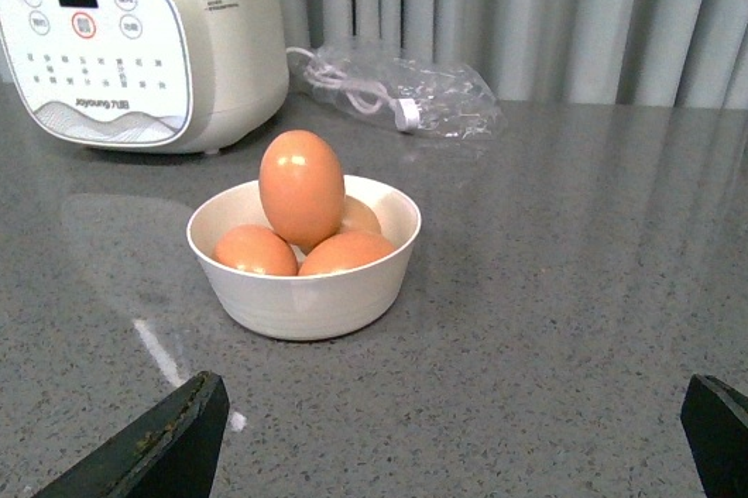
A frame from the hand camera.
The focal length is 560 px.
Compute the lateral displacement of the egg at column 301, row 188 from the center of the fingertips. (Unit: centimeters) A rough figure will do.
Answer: The left/right gap between the gripper fingers and the egg at column 301, row 188 measures 6 centimeters left.
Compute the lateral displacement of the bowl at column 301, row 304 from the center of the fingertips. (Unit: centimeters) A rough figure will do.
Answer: The left/right gap between the gripper fingers and the bowl at column 301, row 304 measures 5 centimeters left.
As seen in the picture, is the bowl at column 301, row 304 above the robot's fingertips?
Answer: Yes.
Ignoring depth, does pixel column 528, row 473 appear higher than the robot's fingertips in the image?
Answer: No.
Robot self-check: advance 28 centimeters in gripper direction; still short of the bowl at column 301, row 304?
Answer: no
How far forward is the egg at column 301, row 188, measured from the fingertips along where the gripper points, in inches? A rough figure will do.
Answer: Counting only the direction the gripper points, the egg at column 301, row 188 is ahead of the jaw tips by 7 inches.
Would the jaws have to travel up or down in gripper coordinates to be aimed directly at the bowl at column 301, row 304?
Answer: For pointing at the bowl at column 301, row 304, the required vertical shift in the gripper frame is down.
